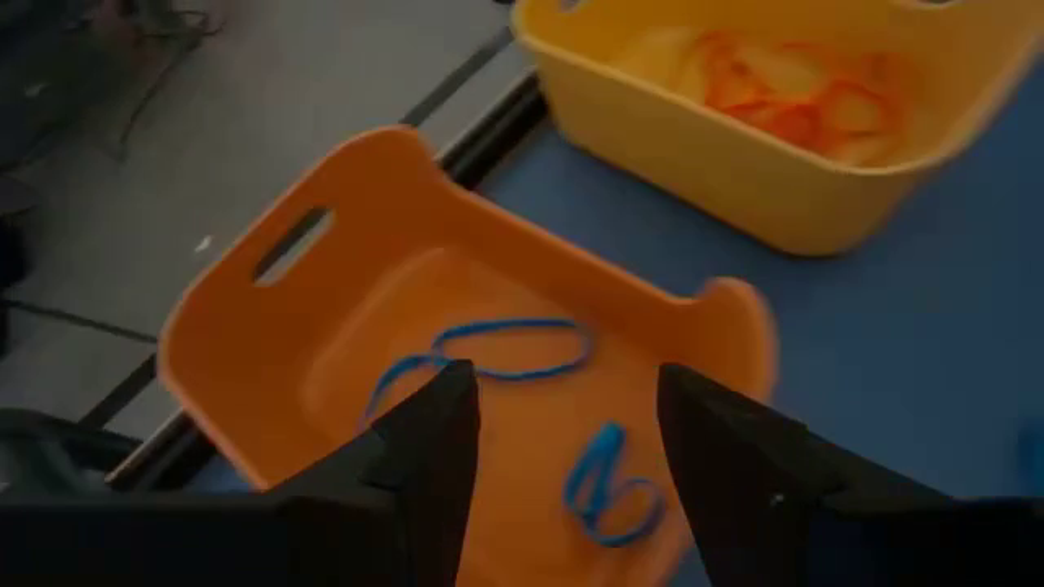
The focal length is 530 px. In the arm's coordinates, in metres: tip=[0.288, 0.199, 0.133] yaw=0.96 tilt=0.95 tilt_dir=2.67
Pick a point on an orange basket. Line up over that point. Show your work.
Orange basket: pixel (327, 310)
Going straight down, the gripper lands at: (609, 517)
Offset right in the picture ≈ -0.135 m
Offset up in the picture ≈ 0.101 m
Picture right, in the arm's axes = (cos(yaw), sin(yaw)) = (cos(0.96), sin(0.96)) = (0.574, 0.819)
Picture up, in the arm's axes = (-sin(yaw), cos(yaw)) = (-0.819, 0.574)
Move = offset right · picture right + offset up · picture up = -0.135 · (0.574, 0.819) + 0.101 · (-0.819, 0.574) = (-0.160, -0.053) m
Goal = tip + move = (0.288, 0.199) + (-0.160, -0.053) = (0.128, 0.146) m
Length of the move = √((-0.160)² + (-0.053)²) = 0.169 m
Lined up before moving (within 0.02 m)? 0.169 ≥ 0.02, so no
